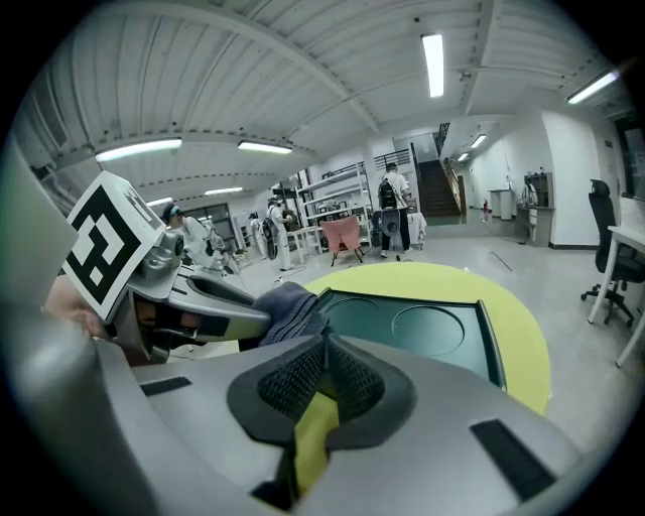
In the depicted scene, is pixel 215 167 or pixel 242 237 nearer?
pixel 215 167

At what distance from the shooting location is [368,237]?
3.678m

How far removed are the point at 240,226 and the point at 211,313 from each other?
616.8 centimetres

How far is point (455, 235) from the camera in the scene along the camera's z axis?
2987 mm

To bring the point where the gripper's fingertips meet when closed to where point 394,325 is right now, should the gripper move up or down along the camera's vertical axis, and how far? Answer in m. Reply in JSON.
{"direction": "down", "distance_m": 0.024}

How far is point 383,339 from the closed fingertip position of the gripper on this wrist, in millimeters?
91

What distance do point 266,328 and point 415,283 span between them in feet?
1.292

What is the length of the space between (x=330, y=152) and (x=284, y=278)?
3.605 metres

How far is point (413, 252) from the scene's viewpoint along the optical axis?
262.3 cm

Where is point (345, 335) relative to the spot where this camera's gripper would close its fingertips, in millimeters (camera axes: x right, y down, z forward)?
(29, 36, 67)

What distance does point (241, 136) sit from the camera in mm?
2242

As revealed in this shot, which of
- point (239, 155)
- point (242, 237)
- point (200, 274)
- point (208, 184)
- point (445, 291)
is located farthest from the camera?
point (242, 237)

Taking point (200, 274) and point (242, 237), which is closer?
point (200, 274)

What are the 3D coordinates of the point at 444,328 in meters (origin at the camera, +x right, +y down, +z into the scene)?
(0.133, 0.075, 0.140)

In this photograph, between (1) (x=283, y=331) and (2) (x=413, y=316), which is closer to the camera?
(1) (x=283, y=331)

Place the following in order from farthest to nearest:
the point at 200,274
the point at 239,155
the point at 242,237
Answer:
the point at 242,237
the point at 239,155
the point at 200,274

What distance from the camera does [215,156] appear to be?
8.442ft

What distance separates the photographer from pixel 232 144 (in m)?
2.175

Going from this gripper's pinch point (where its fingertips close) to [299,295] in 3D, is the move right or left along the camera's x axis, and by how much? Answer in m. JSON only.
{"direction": "left", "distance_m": 0.025}

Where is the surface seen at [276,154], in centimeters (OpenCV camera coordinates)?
(-133.1, -281.5, 343.2)

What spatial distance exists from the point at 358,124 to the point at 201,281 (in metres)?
4.195

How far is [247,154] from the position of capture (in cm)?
300.4

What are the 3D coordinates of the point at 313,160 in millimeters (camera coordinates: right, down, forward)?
(-398, -3023, 4081)

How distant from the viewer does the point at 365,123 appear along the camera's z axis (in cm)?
273.4

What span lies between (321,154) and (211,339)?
492.7cm

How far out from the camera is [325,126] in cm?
268.3

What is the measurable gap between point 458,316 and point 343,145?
180.51 inches
